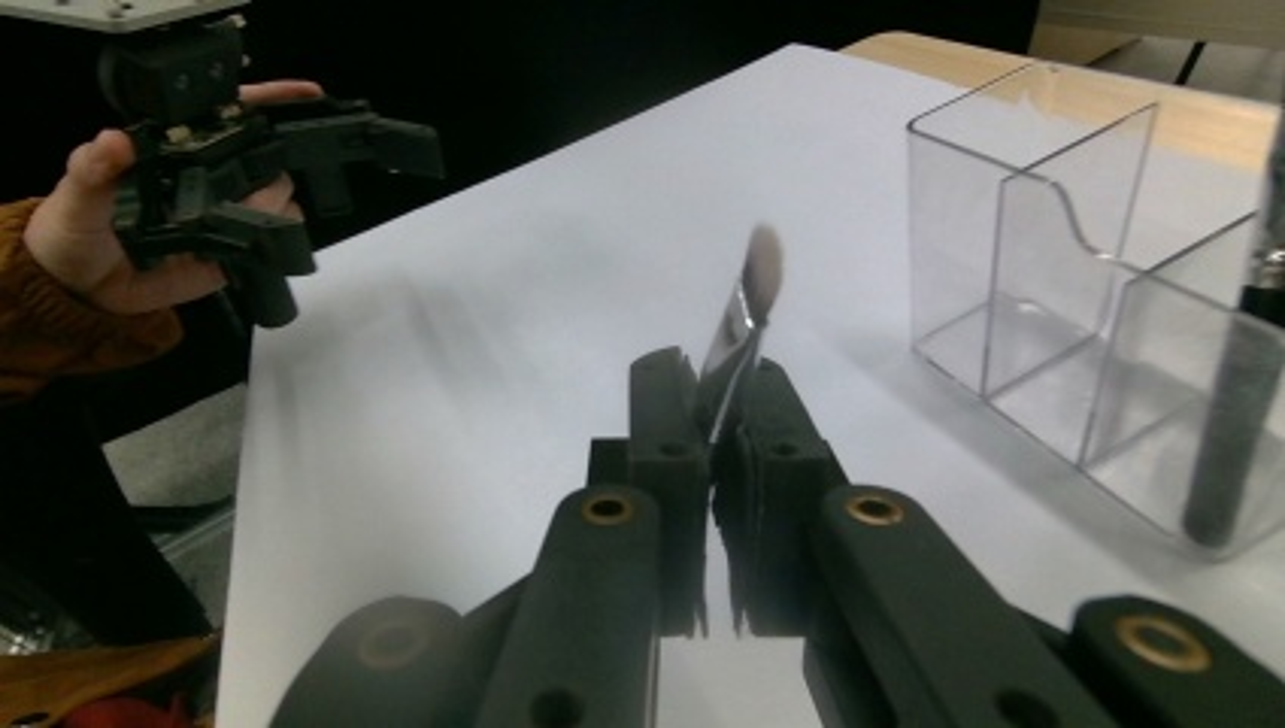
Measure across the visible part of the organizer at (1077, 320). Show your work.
Real span: about 13.3 cm
Opposite edges: (1097, 74), (1097, 483)
Span in pixels = 483 - 74 = 409 px
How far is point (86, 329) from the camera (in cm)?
32.4
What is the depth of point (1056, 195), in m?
0.174
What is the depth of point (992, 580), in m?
0.201
